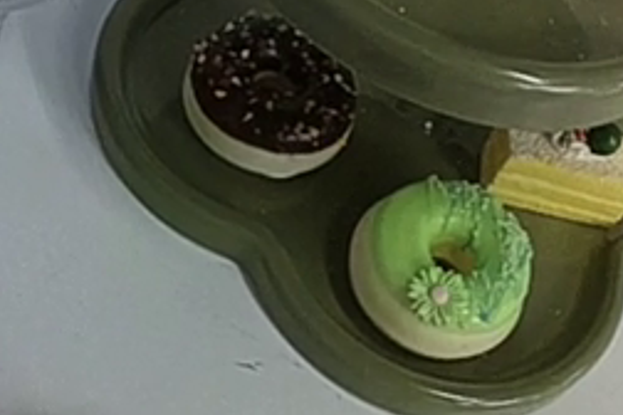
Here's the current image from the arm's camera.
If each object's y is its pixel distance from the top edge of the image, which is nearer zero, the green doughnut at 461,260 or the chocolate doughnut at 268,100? the chocolate doughnut
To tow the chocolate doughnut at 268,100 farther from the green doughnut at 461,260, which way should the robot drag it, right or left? left
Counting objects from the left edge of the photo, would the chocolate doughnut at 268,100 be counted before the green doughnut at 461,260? yes
